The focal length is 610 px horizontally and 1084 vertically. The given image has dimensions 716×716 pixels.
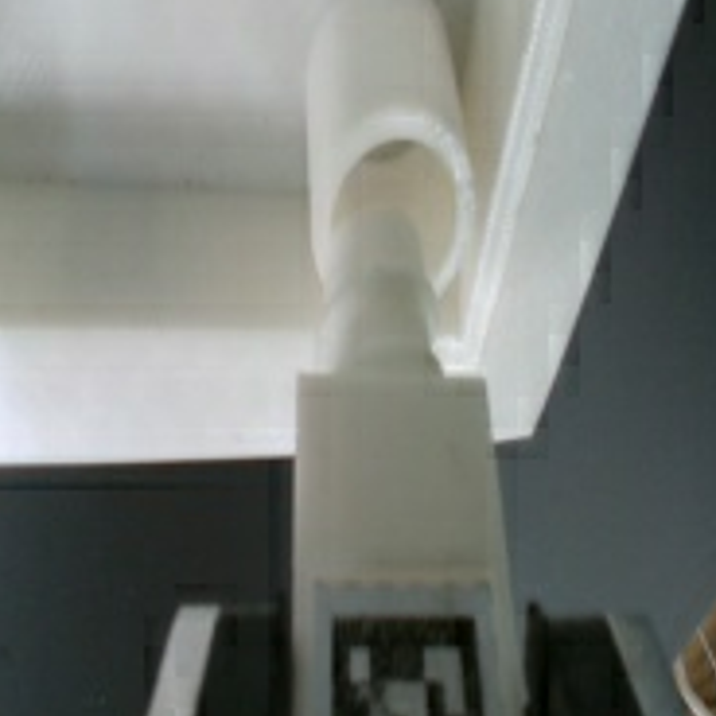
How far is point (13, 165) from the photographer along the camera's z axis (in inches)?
5.39

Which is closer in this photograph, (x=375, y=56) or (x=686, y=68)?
(x=375, y=56)

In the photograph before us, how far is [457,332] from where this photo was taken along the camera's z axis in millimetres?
138

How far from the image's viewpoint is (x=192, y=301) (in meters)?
0.13

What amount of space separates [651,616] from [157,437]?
23.8 cm

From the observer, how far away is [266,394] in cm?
14.0

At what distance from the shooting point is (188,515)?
0.21 meters

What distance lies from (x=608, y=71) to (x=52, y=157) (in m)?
0.12

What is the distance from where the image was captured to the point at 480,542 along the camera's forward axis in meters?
0.08

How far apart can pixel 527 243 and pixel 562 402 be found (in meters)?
0.09

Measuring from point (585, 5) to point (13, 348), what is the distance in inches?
4.53

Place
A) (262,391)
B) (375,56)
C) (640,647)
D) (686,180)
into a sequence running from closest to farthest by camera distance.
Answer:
(640,647) → (375,56) → (262,391) → (686,180)

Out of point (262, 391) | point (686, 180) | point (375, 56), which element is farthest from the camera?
point (686, 180)

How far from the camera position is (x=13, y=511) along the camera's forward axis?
0.660 ft

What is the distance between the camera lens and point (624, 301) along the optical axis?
0.600ft

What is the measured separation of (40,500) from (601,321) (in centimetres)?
17.9

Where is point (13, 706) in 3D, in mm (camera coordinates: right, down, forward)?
(-144, 82, 263)

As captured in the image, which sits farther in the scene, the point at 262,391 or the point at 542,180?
the point at 262,391

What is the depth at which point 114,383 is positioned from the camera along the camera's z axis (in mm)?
133

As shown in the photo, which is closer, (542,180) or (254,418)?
(542,180)

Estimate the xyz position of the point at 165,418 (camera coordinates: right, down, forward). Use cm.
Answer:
(-4.3, 0.8, 14.0)

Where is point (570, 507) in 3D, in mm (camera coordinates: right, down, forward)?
(81, 32, 234)

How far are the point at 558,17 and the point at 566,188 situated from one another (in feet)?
0.08
